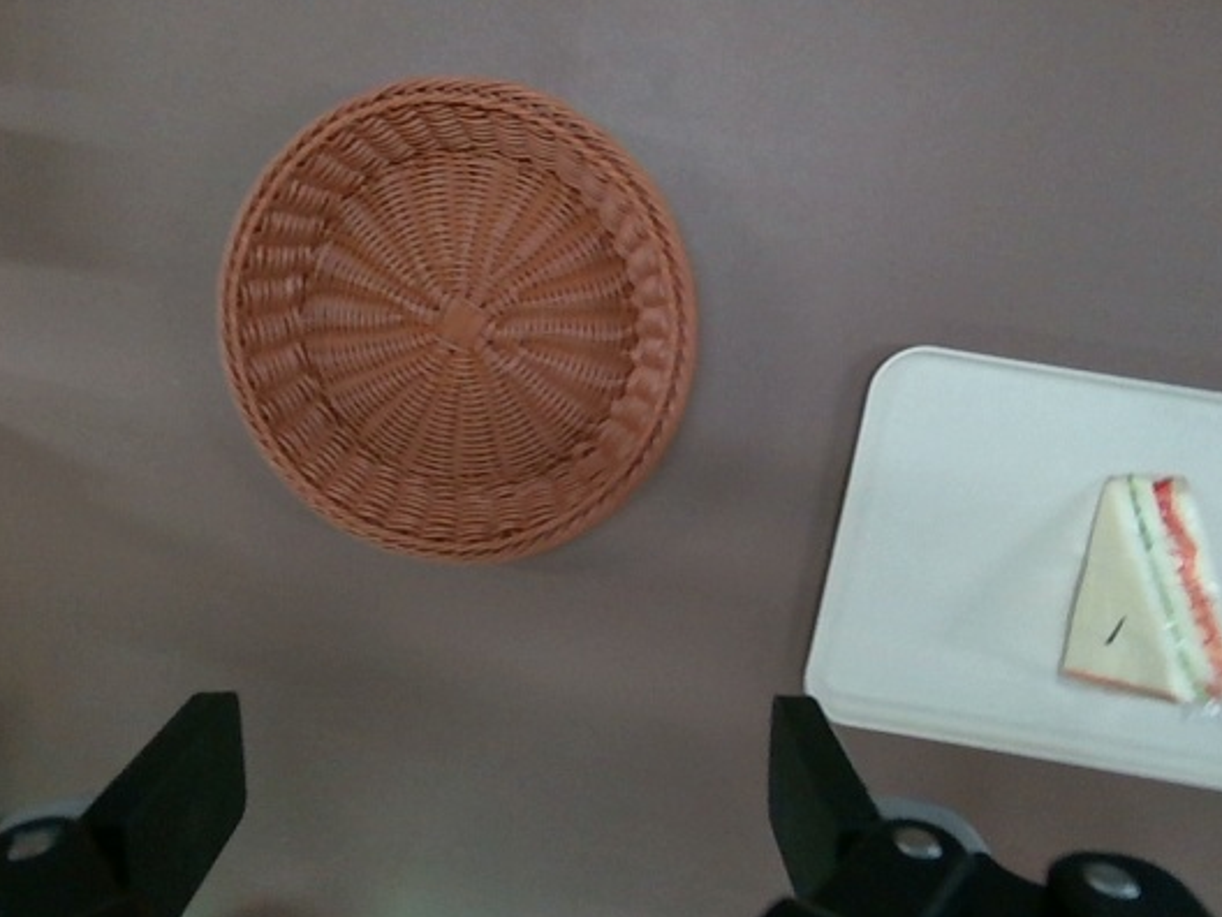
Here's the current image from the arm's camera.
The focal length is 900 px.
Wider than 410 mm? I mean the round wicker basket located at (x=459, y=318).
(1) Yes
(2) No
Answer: (2) No
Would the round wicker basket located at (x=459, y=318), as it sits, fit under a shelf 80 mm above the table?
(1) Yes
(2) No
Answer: (1) Yes
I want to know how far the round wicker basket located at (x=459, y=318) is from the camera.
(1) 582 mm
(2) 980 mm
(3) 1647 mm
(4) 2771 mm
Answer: (1) 582 mm
